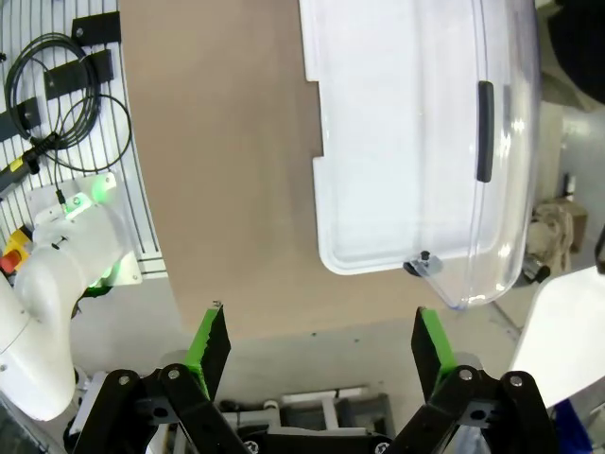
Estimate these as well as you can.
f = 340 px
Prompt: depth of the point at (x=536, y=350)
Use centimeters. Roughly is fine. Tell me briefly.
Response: Looking through the camera, the point at (x=536, y=350) is about 72 centimeters away.

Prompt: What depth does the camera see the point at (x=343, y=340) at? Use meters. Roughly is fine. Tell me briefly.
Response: The depth of the point at (x=343, y=340) is 1.71 meters.

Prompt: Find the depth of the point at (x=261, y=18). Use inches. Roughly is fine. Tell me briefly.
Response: The camera sees the point at (x=261, y=18) at a depth of 15 inches.

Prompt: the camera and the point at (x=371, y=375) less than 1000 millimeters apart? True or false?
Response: false

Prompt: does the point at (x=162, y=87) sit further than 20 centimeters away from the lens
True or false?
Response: true

